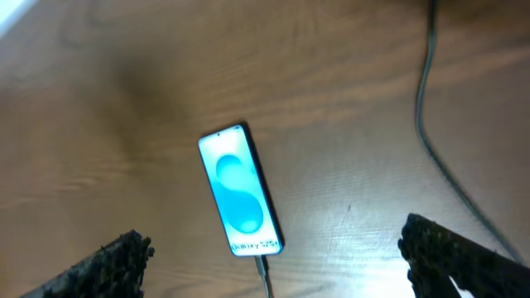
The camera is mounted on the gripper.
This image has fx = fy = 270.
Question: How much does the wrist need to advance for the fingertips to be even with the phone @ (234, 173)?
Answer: 21.0 cm

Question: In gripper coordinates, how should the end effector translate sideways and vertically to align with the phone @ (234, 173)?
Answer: left: 3.5 cm, down: 9.1 cm

